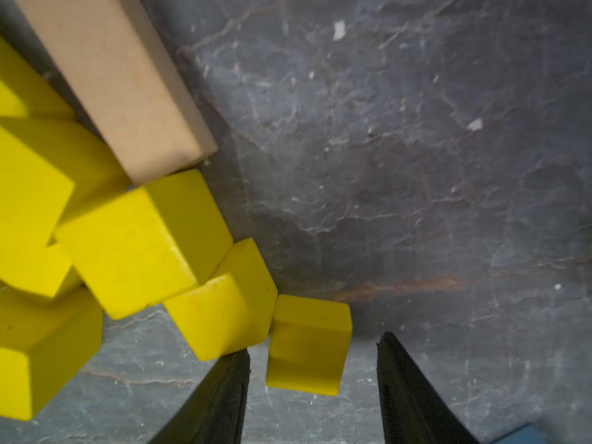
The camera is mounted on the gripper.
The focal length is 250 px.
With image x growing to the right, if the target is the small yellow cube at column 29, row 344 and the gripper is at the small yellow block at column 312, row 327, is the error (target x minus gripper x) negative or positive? negative
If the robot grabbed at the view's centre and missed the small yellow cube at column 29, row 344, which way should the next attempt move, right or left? left
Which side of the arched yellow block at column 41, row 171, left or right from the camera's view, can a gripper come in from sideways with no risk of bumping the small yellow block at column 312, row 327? left
